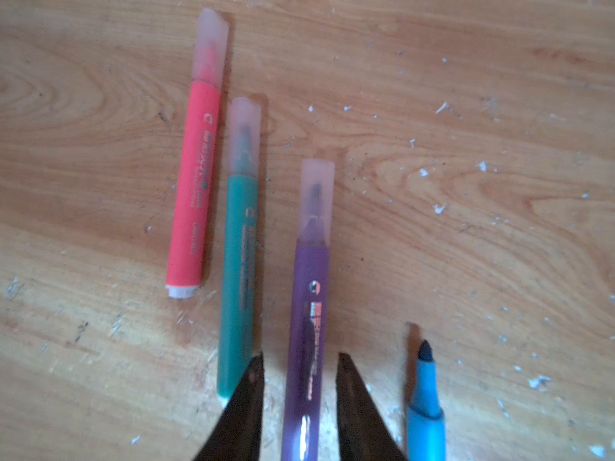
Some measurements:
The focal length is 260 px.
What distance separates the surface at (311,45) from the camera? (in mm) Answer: Approximately 135 mm
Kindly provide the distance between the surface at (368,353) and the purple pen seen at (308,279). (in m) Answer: Approximately 0.044 m
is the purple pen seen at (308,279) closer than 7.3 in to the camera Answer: Yes
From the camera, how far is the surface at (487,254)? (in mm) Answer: Approximately 125 mm
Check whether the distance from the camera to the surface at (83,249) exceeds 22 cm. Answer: No
